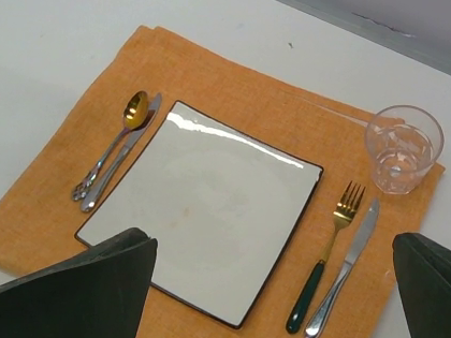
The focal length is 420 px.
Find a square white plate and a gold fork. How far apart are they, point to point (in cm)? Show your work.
Square white plate: pixel (221, 197), depth: about 51.0 cm
Gold fork: pixel (345, 210), depth: about 51.4 cm
Difference across the image: about 15.0 cm
Depth difference = 51.4 - 51.0 = 0.4 cm
Distance = sqrt(difference across the image^2 + depth difference^2) = sqrt(15.0^2 + 0.4^2) = 15.0 cm
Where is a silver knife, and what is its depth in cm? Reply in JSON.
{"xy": [317, 323], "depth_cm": 45.6}
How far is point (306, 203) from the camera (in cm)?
50.3
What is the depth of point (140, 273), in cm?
13.5
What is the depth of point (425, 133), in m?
0.470
